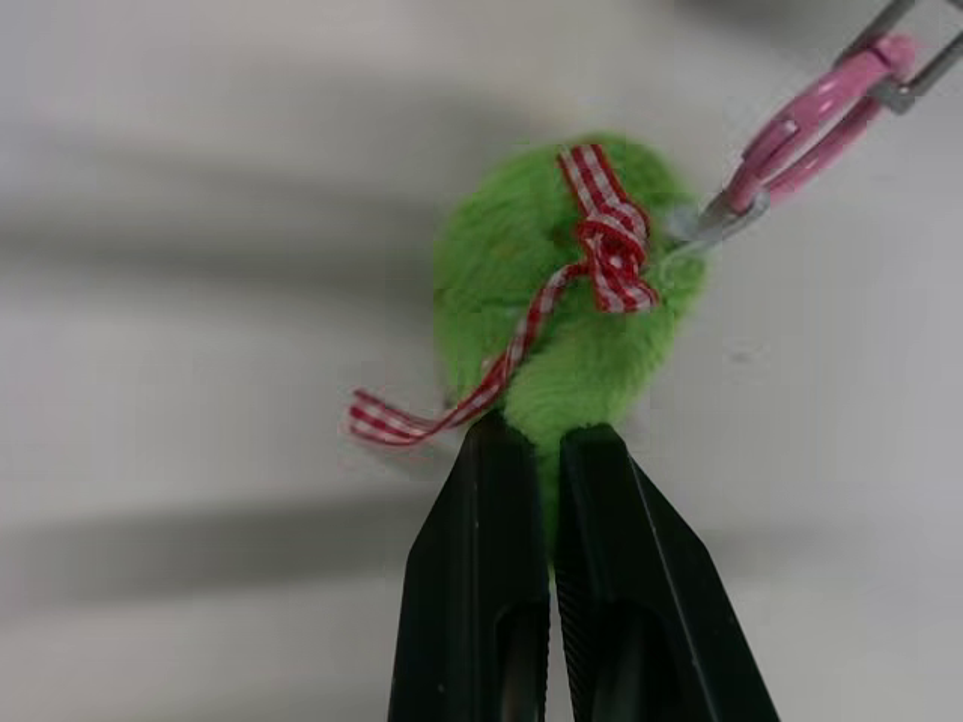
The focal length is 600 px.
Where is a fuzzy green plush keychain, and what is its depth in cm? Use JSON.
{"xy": [560, 297], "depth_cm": 8.8}
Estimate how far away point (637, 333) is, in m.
0.088
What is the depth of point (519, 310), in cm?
8.9
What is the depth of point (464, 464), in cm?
7.4
